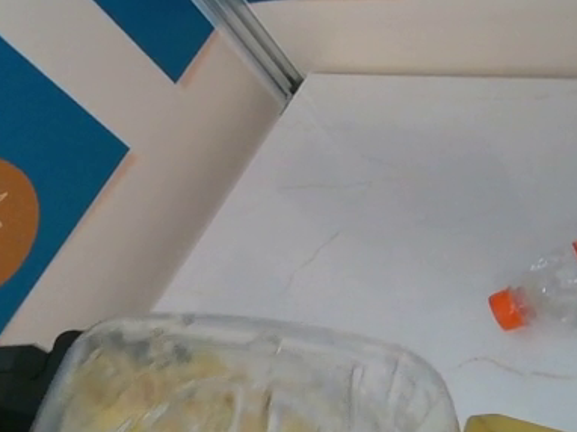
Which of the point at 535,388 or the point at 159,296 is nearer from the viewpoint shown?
the point at 535,388

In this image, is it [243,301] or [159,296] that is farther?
[159,296]

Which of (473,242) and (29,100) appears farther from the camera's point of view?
(29,100)

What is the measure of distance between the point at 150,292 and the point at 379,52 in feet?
1.434

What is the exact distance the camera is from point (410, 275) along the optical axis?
0.577 meters

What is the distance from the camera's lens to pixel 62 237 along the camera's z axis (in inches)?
28.11

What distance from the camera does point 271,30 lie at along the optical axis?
828mm

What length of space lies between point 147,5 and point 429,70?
354mm

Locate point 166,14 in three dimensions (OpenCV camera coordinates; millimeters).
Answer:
(-158, -260, 757)

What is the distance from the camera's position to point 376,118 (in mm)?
726

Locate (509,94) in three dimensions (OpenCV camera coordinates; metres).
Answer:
(0.223, -0.124, 0.636)

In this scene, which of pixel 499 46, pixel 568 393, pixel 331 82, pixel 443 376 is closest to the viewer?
pixel 568 393

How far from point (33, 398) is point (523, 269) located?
458 mm

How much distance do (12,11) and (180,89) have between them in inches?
9.32

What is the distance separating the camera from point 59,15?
0.662 meters

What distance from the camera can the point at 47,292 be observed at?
71.4 cm

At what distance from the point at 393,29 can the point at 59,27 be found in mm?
383

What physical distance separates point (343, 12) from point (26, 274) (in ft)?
1.611

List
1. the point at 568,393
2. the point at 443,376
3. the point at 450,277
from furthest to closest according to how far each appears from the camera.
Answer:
the point at 450,277
the point at 443,376
the point at 568,393

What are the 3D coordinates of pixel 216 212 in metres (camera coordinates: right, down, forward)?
(-0.107, -0.005, 0.870)

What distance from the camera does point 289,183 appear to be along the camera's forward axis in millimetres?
750

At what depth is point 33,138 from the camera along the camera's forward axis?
668mm

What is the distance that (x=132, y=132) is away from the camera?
75.4 centimetres
